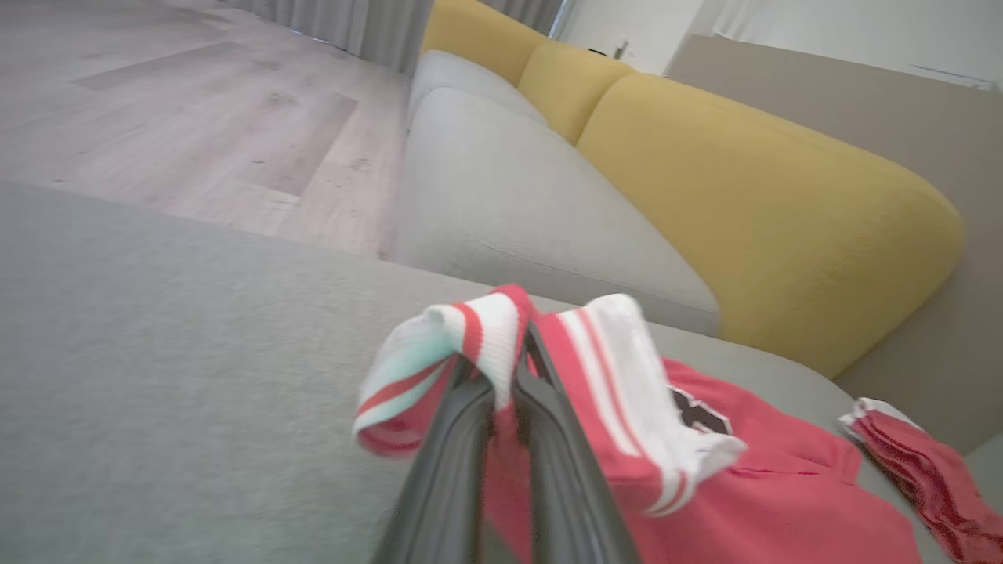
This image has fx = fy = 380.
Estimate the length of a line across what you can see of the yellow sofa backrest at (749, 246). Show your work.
Real size: about 42.8 cm
Opposite edges: (721, 317), (798, 125)
Size in the image = sqrt((798 - 721)^2 + (317 - 125)^2) = 207 px
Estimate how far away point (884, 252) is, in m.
0.584
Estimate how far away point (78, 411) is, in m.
0.143
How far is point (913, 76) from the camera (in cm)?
78.3
